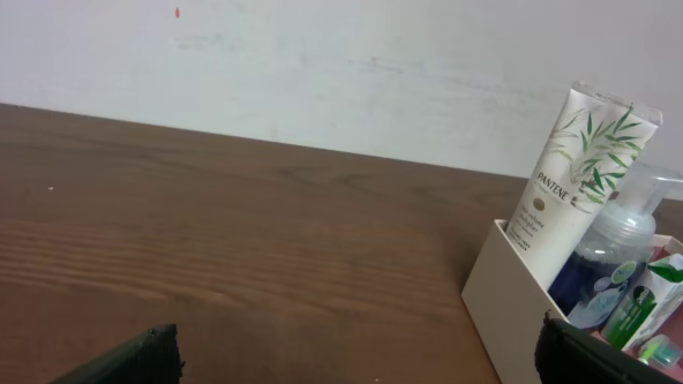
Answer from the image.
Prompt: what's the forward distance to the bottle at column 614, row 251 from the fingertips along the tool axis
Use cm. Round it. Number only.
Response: 18

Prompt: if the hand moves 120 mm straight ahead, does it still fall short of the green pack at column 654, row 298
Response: yes

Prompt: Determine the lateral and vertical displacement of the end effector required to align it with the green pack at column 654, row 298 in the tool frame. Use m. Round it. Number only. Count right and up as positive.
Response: +0.25, -0.13

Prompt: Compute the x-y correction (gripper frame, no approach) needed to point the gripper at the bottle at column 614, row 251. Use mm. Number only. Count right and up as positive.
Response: +207, -87

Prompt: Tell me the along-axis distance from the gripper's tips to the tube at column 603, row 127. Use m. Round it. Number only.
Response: 0.17

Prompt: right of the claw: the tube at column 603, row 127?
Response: yes

